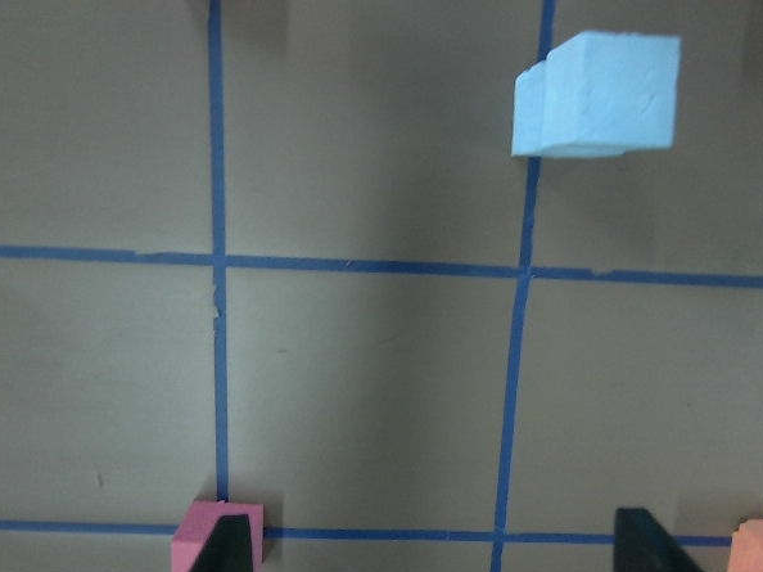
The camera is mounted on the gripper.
To be in line with the pink block at <203, 514>, the fingertips should slide 161 millimetres left.
Depth-wise, along the approach, the pink block at <203, 514> lies in front of the fingers by 312 millimetres.
